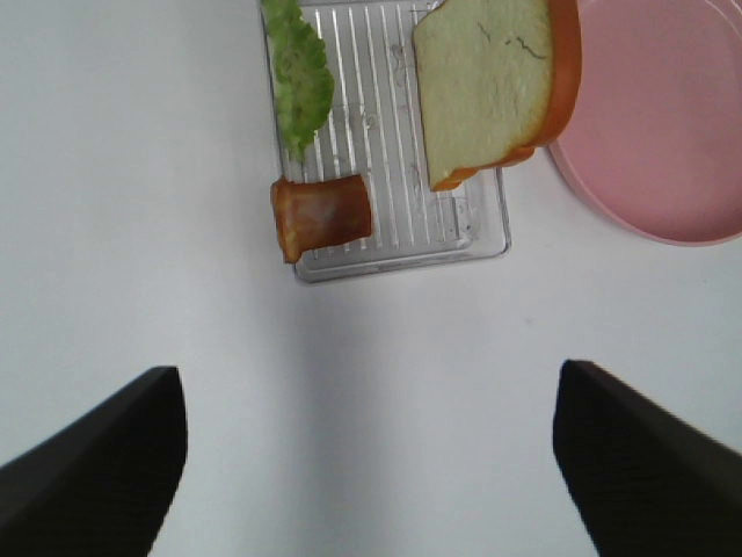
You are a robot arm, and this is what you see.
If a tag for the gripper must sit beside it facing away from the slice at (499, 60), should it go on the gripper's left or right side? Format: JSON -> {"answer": "left"}
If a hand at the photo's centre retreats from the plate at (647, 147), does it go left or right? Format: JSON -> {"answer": "left"}
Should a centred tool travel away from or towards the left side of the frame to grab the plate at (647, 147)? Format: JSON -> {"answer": "away from"}
